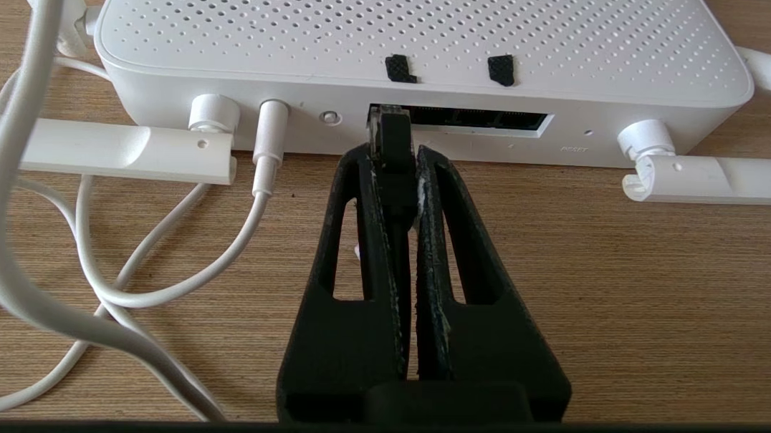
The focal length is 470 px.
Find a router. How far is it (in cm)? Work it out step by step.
Position in the image: (520, 26)
Opposite edges: (94, 42), (729, 42)
Span in pixels = 729 - 94 = 635 px
Real span ~ 19.9 cm
Distance from the camera = focal length * real span / span in pixels = 470 * 19.9 / 635 = 14.7 cm
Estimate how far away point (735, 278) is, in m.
0.14
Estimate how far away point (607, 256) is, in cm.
14.0
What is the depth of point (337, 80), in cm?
12.8
